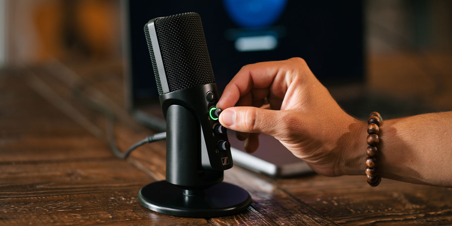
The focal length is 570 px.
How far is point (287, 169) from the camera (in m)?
0.601
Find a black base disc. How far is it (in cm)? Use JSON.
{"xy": [194, 204], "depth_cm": 50.1}
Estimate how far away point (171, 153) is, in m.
0.508
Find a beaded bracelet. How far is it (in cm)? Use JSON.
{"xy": [372, 149], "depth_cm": 53.2}
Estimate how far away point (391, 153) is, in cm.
53.7
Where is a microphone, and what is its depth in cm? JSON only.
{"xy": [189, 124], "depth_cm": 49.8}
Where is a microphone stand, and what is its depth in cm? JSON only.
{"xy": [189, 166], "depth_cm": 50.0}
